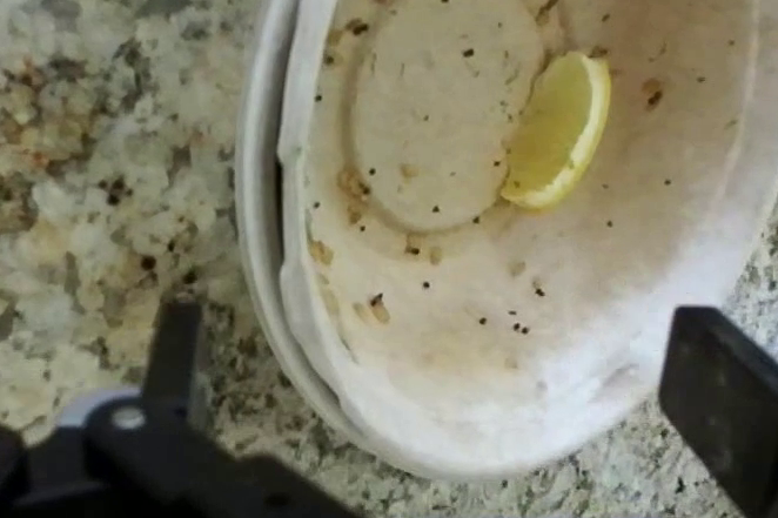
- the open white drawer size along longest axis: Open white drawer not found.
- longest side of the lemon wedge: 55 mm.
